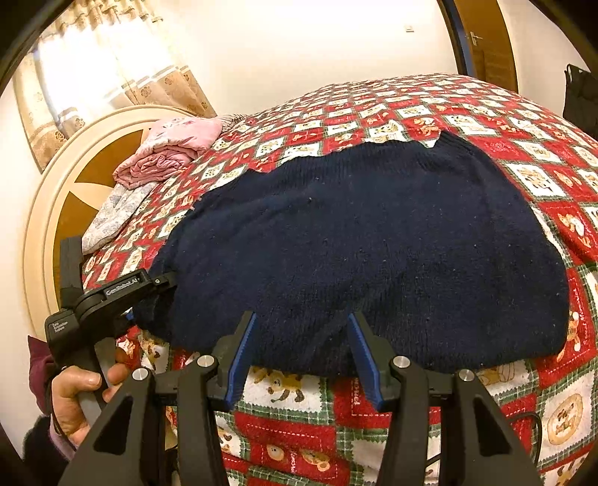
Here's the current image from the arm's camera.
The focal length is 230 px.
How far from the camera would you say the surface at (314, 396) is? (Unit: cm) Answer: 15.4 centimetres
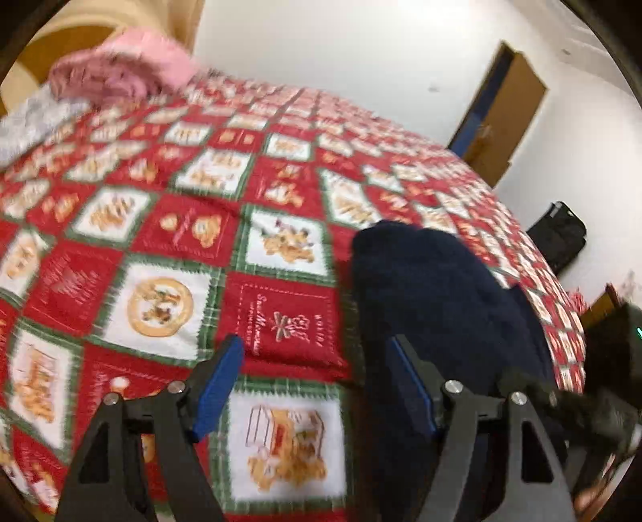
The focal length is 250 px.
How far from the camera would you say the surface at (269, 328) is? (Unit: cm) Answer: 16.8 centimetres
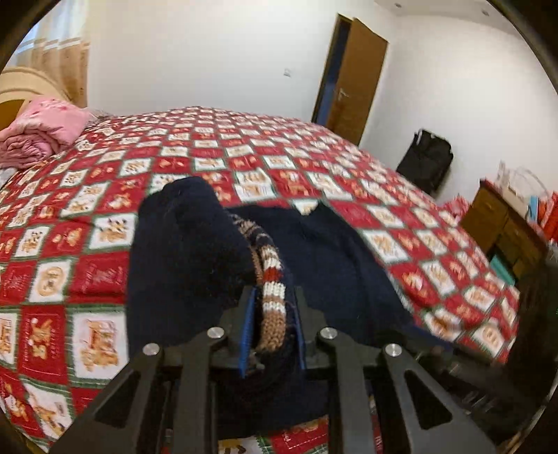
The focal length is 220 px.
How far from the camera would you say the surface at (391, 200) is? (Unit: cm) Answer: 54.7 centimetres
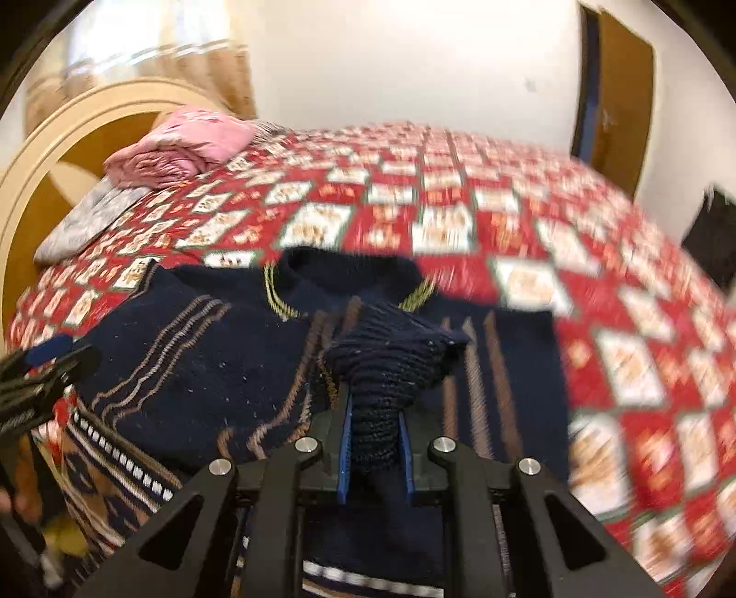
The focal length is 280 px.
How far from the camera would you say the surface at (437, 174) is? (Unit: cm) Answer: 55.2 centimetres
